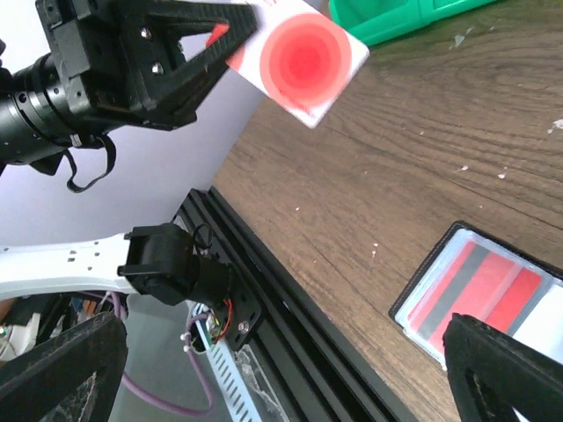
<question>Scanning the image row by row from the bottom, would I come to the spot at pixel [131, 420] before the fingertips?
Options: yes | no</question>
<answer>yes</answer>
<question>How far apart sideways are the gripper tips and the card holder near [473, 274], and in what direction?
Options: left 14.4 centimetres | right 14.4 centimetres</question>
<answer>right 14.4 centimetres</answer>
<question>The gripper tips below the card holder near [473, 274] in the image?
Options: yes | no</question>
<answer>yes</answer>
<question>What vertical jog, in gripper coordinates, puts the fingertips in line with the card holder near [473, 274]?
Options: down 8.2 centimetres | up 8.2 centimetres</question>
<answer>down 8.2 centimetres</answer>
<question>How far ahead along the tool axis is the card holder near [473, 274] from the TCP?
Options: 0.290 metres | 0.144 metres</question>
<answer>0.144 metres</answer>
